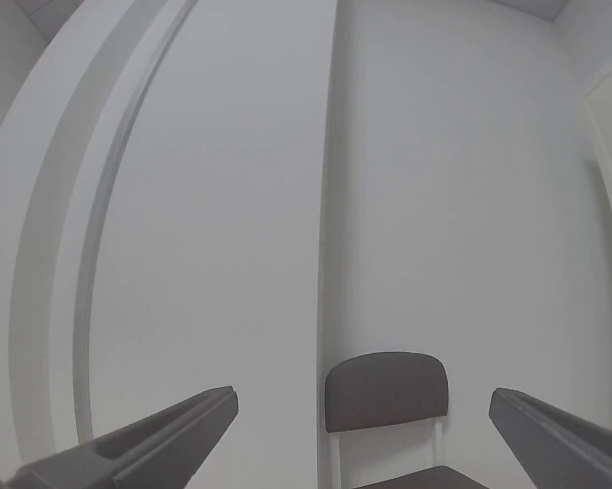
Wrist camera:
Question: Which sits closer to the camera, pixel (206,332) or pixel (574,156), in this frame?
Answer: pixel (206,332)

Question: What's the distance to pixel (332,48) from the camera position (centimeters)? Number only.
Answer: 78.4

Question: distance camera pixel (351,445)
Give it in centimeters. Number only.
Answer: 72.7

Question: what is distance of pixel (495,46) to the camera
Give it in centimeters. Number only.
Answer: 110.8

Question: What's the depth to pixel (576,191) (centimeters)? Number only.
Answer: 86.0

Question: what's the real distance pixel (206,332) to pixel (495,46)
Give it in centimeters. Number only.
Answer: 186.0

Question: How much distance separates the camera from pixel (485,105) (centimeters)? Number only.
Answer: 100.3

